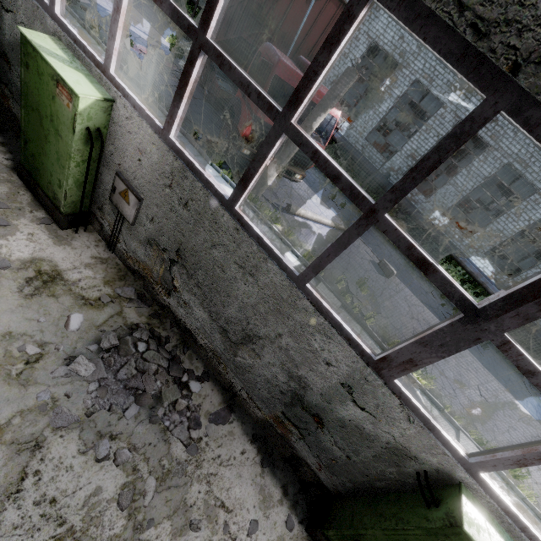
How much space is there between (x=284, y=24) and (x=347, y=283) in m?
9.44

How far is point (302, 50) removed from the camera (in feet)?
33.8

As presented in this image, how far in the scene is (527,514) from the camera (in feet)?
25.1

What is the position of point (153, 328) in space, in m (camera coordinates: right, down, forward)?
(-2.04, 1.01, 4.71)

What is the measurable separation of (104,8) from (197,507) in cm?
1924

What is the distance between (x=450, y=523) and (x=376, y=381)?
59.1 inches

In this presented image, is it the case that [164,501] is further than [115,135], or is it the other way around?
[115,135]

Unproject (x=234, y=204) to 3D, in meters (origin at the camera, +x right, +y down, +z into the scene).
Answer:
(-0.45, -0.82, 3.40)

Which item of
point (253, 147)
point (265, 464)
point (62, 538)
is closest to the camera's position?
point (62, 538)

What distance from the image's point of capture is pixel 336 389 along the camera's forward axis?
3.52 meters

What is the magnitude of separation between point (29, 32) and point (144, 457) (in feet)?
19.2

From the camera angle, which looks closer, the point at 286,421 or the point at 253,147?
the point at 286,421

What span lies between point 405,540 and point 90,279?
5729 mm

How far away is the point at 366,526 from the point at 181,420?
2.85 meters

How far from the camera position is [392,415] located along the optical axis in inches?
127

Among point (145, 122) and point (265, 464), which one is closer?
point (145, 122)

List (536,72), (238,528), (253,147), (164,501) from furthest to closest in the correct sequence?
(253,147) > (238,528) > (164,501) > (536,72)

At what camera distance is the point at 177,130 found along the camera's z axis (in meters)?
3.58

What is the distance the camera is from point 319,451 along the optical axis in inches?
162

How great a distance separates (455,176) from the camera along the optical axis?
21.0 meters

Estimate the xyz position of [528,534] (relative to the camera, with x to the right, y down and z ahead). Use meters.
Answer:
(2.78, 2.85, 2.91)

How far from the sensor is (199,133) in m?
9.88

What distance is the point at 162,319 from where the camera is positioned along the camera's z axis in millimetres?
4906
